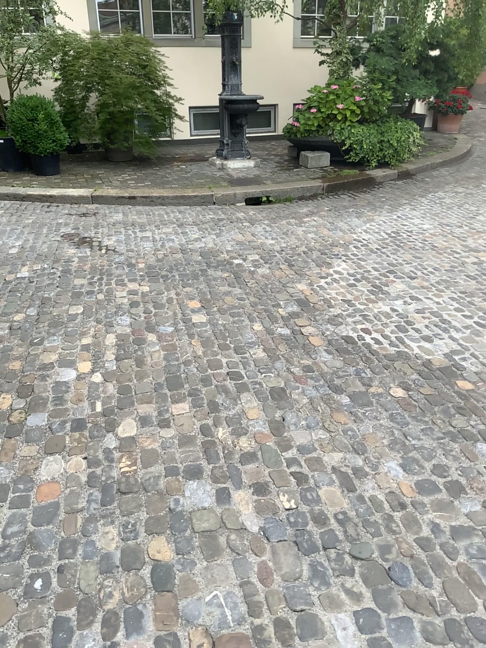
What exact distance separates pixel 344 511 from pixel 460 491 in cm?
49

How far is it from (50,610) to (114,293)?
8.47ft

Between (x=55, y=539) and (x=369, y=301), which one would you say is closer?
(x=55, y=539)

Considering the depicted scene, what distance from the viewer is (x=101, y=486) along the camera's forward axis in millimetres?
2152

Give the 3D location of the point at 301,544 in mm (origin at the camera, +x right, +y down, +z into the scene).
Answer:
(210, 806, 1909)

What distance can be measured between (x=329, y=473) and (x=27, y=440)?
1329mm

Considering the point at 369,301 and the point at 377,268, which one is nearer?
the point at 369,301

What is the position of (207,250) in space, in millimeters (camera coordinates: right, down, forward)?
(-317, -611, 4961)

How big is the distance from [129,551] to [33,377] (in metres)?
1.35

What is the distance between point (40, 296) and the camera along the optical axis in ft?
12.9

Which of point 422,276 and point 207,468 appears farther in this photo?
point 422,276

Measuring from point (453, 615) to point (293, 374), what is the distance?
1.48m

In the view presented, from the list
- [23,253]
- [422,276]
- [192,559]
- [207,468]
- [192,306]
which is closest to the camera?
[192,559]

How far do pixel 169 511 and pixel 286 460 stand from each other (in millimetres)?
552

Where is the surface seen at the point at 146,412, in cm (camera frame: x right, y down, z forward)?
(-47, 47, 264)

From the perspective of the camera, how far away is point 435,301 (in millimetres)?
3910

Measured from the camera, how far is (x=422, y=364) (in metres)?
3.08

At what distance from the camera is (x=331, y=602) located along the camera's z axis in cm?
171

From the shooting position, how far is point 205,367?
3051 mm

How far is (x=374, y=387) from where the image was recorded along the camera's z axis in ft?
9.39

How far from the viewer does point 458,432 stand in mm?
2510

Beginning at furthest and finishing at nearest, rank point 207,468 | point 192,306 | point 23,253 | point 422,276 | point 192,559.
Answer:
point 23,253
point 422,276
point 192,306
point 207,468
point 192,559

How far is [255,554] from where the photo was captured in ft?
6.12
